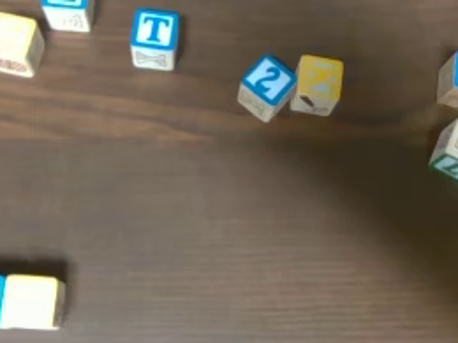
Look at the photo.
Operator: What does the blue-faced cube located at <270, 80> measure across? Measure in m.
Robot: about 0.034 metres
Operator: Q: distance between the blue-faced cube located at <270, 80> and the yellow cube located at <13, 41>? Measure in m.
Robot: about 0.176 metres
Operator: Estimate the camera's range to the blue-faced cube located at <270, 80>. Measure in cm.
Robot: about 39.5 centimetres
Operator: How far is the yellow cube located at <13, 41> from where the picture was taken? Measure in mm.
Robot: about 384 millimetres
